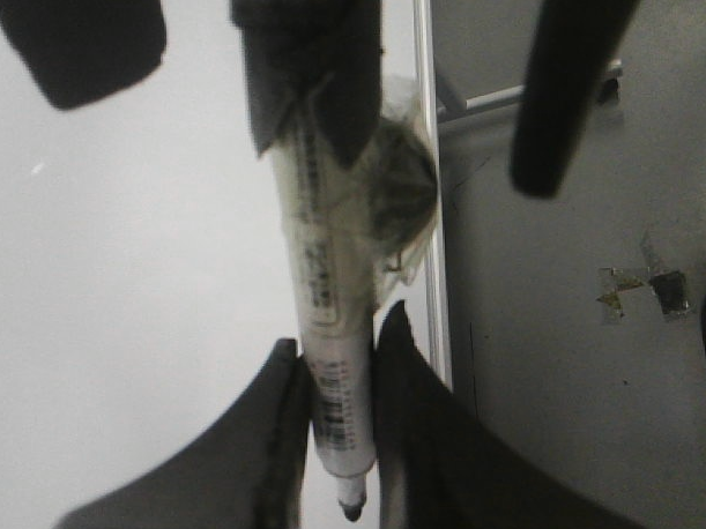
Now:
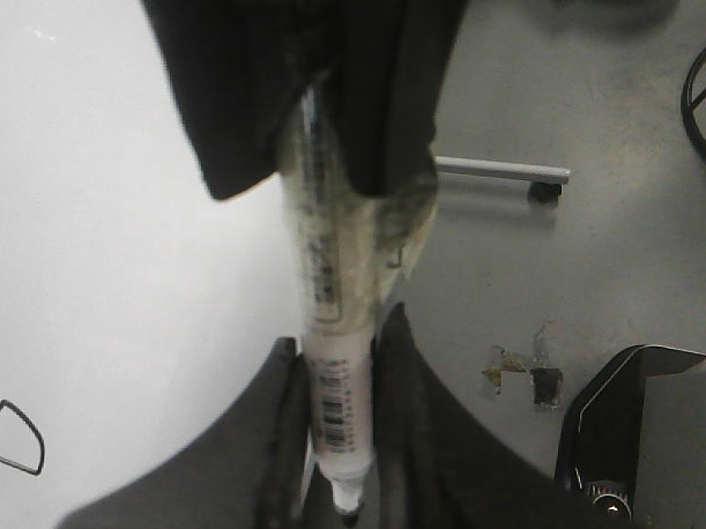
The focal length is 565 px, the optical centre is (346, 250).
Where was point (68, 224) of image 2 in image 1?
[147, 358]
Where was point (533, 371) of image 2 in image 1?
[651, 281]
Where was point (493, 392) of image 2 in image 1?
[616, 316]
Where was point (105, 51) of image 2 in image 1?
[119, 178]
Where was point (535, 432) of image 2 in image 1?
[674, 343]
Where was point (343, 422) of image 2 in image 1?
moved
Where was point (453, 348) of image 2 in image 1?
[558, 285]
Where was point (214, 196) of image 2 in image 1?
moved
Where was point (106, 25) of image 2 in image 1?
[111, 153]
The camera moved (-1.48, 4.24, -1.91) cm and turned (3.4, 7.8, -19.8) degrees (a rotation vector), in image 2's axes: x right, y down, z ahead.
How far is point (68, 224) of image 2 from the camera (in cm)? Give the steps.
In image 1: (147, 358)
Lens distortion: small
Corrected for the turn = (147, 358) rotated by (-3.4, -7.8, 19.8) degrees = (21, 307)
Shift in y = 307 - 224 = 83 px
Pixels from centre = 307 - 250 = 57 px
Depth = (focal length * move down - pixels from centre * move ahead) / shift = (565 * 4.24 - 57 * (-1.91)) / 83 = (2395.6 - (-108.87)) / 83 = 2504.47 / 83 = 30.2 cm
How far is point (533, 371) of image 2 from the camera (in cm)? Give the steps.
In image 1: (651, 281)
Lens distortion: small
Corrected for the turn = (651, 281) rotated by (-3.4, -7.8, 19.8) degrees = (530, 395)
Shift in y = 395 - 371 = 24 px
Pixels from centre = 395 - 250 = 145 px
Depth = (focal length * move down - pixels from centre * move ahead) / shift = (565 * 4.24 - 145 * (-1.91)) / 24 = (2395.6 - (-276.95)) / 24 = 2672.55 / 24 = 111.4 cm
